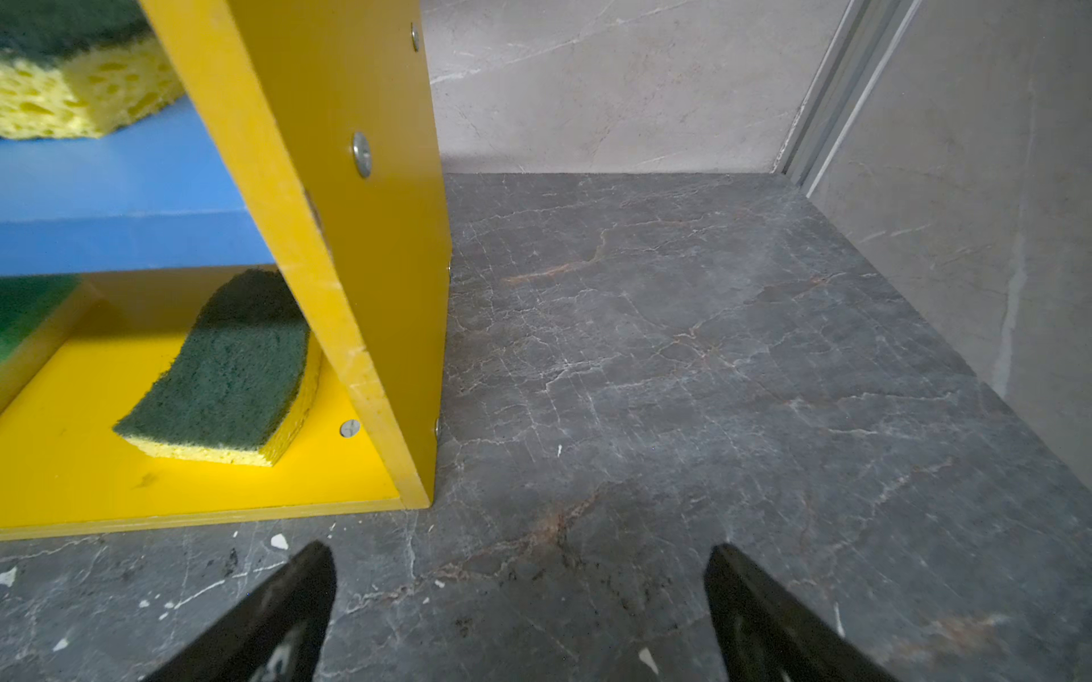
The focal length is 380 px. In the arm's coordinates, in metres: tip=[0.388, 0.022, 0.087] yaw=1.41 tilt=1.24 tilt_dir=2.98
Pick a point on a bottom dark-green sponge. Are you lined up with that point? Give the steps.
Bottom dark-green sponge: at (231, 378)
Spot straight below the gripper: (514, 627)
Offset right in the image ≈ -0.138 m
Offset up in the image ≈ 0.089 m
Image right, in the arm's axes = (cos(yaw), sin(yaw)) = (cos(1.41), sin(1.41)) = (0.160, 0.987)
Image up, in the arm's axes = (-sin(yaw), cos(yaw)) = (-0.987, 0.160)
Move = offset right × image right + offset up × image up = -0.138 × (0.160, 0.987) + 0.089 × (-0.987, 0.160) = (-0.110, -0.122) m
Goal = tip + move = (0.388, 0.022) + (-0.110, -0.122) = (0.278, -0.100) m
Length of the move = √((-0.110)² + (-0.122)²) = 0.164 m
Lined up (within 0.02 m)? 0.164 ≥ 0.02, so no
